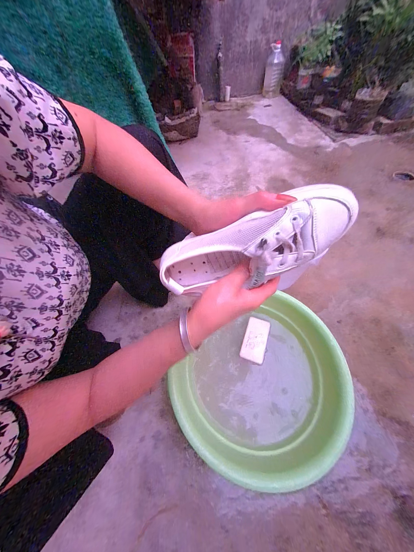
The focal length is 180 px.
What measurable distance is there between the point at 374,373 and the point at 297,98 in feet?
7.526

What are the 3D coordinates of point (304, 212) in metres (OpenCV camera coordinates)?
(0.096, -0.062, 0.173)

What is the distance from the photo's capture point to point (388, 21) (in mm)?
1148

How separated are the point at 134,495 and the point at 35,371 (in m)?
0.408

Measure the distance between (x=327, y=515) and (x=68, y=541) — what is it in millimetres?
504

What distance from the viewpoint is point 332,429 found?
32.3cm

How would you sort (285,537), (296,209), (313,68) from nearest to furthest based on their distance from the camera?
(296,209)
(285,537)
(313,68)

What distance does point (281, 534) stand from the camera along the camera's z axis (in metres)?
0.337

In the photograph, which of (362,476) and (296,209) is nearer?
(296,209)

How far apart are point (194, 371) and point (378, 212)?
45.64 inches

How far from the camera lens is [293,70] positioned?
1588 mm

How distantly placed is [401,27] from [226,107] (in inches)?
49.03

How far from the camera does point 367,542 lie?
327 millimetres

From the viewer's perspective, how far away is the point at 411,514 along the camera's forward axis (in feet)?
1.131

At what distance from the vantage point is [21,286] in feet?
0.511

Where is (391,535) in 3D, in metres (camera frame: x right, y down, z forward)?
(0.346, 0.487, 0.331)

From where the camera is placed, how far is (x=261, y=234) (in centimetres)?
18.3

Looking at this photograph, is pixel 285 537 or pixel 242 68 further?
pixel 242 68

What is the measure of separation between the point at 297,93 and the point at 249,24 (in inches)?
28.03

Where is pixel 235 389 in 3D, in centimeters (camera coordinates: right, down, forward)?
(6.8, 27.2, 42.2)

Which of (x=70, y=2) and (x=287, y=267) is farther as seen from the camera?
(x=70, y=2)

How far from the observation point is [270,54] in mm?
1715

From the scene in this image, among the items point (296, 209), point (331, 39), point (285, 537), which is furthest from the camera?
point (331, 39)
